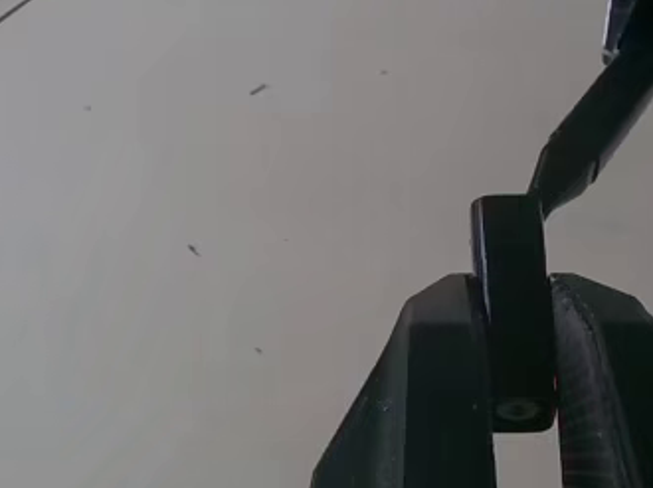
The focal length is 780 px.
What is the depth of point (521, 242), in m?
0.100
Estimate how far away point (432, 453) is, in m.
0.065
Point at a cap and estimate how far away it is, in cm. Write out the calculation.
Position in the image: (513, 301)
Edges: (503, 196), (529, 431)
Size in the image = √((529 - 503)² + (431 - 196)²) = 236 px
Physical size ≈ 3.1 cm
Depth = focal length × physical size / size in the image = 780 × 3.1 / 236 = 10.2 cm
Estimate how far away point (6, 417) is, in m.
0.135
